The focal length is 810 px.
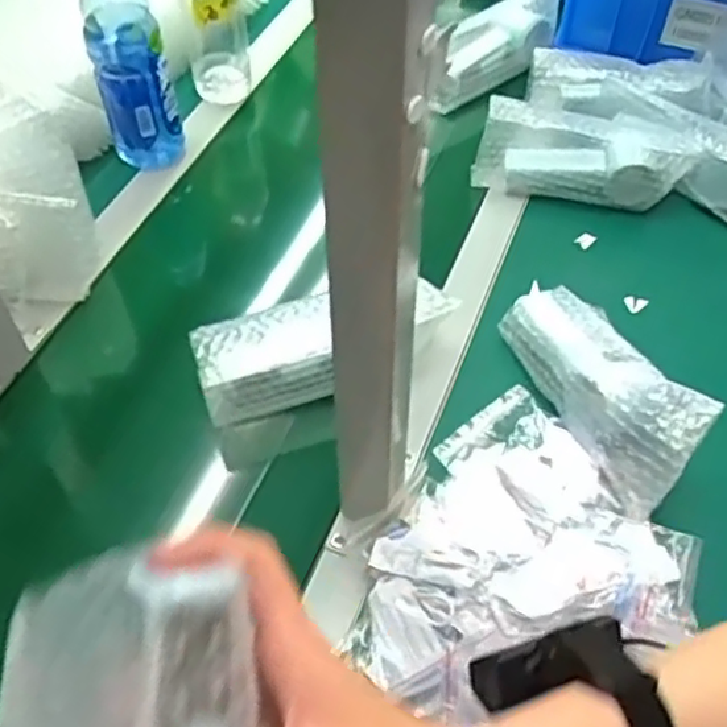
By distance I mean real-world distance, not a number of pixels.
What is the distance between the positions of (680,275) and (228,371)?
1.464ft

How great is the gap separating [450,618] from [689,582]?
16.7cm

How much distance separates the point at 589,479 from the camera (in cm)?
60.1

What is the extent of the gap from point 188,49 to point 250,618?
78.3 cm

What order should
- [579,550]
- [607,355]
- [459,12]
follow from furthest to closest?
[459,12] > [607,355] > [579,550]

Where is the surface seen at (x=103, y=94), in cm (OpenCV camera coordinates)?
(-25.0, -25.9, 78.8)

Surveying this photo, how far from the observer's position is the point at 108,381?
0.854 metres

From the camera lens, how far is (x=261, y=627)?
26.2 centimetres

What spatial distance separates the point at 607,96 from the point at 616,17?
0.688ft

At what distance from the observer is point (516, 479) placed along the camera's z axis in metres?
0.596

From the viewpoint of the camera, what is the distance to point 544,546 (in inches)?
22.01

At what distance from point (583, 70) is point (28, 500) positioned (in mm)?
712

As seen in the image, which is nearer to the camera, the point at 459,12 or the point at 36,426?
the point at 36,426

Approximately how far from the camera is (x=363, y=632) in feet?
1.798

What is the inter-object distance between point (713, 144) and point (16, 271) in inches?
25.43

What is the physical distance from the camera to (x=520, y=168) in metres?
0.810

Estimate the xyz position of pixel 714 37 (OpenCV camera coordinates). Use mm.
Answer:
(387, -360, 877)

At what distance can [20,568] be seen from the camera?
77.0 cm

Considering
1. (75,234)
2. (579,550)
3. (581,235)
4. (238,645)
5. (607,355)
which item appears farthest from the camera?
(581,235)

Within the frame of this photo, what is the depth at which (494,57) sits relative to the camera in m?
0.933

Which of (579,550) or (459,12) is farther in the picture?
(459,12)

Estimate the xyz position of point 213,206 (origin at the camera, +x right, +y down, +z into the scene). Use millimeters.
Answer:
(-189, -198, 1029)

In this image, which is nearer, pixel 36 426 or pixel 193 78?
pixel 36 426
